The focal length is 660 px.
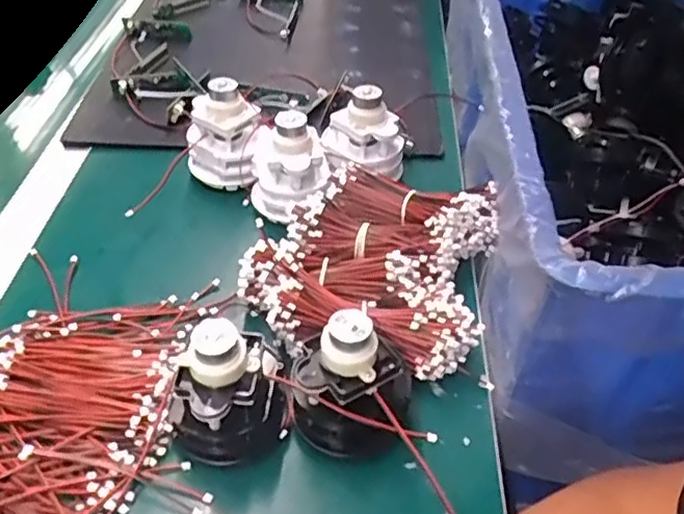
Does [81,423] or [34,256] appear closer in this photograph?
[81,423]

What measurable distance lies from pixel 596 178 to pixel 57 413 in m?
0.447

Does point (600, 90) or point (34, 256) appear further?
point (600, 90)

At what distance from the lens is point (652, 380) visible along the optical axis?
1.236ft

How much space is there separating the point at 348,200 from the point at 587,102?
0.918ft

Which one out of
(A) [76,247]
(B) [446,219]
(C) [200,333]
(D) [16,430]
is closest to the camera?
(C) [200,333]

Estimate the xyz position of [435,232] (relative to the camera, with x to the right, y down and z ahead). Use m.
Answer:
(0.066, -0.017, 0.465)

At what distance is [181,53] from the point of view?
75.6cm

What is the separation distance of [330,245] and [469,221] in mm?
103

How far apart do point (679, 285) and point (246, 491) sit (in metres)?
0.255

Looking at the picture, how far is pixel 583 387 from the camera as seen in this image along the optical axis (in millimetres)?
389

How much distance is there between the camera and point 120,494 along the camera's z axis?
1.183ft

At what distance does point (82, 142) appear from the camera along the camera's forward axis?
0.610 metres

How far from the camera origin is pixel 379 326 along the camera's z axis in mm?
417

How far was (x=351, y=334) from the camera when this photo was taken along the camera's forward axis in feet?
1.144

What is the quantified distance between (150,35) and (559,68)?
17.96 inches

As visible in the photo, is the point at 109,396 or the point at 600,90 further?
the point at 600,90

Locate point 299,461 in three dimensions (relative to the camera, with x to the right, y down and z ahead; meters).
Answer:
(-0.024, 0.119, 0.381)

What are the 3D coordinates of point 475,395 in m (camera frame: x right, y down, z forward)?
(0.087, 0.090, 0.426)

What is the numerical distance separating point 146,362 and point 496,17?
0.391m

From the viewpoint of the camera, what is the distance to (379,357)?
37.3 cm

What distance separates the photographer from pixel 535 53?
706 millimetres

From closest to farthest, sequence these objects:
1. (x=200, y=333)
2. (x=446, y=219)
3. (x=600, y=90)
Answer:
(x=200, y=333)
(x=446, y=219)
(x=600, y=90)
